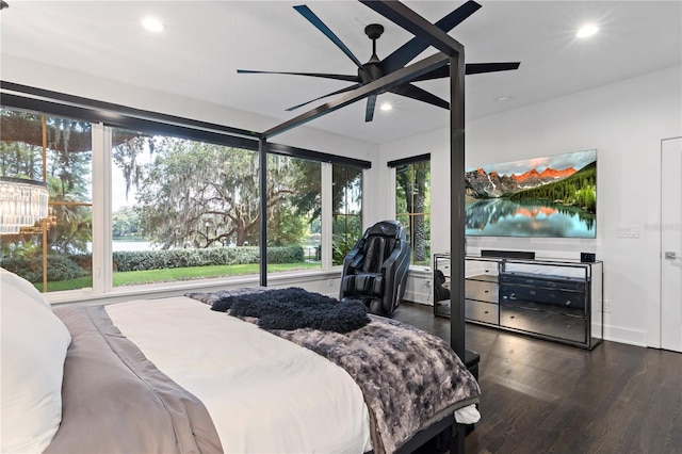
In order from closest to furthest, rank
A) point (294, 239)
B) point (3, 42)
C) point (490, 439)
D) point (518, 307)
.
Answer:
point (490, 439)
point (3, 42)
point (518, 307)
point (294, 239)

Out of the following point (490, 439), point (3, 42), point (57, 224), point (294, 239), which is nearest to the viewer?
point (490, 439)

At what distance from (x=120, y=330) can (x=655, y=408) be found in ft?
10.5

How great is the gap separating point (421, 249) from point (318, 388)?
4.37 m

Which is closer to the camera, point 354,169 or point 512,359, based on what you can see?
point 512,359

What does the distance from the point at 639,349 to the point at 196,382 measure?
394 cm

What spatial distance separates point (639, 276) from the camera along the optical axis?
128 inches

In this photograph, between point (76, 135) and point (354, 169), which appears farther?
point (354, 169)

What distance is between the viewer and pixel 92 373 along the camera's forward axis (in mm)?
1068

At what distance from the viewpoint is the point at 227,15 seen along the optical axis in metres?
2.26

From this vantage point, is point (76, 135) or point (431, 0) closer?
point (431, 0)

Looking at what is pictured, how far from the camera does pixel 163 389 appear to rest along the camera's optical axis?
103cm

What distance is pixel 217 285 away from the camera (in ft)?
13.1

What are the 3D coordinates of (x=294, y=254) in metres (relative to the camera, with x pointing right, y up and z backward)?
(-0.68, -0.40, -4.90)

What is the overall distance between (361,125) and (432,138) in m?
1.12

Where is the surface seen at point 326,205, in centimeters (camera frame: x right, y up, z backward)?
(-22, 34, -516)

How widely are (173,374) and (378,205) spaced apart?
485 centimetres

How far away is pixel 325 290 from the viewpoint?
5094 millimetres

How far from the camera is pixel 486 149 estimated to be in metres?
4.42

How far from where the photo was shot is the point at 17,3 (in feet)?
6.97

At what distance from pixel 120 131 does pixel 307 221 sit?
2.54m

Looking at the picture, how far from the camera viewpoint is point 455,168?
1.80 meters

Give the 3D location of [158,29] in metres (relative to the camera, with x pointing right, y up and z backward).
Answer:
(-1.31, 1.42, -2.40)
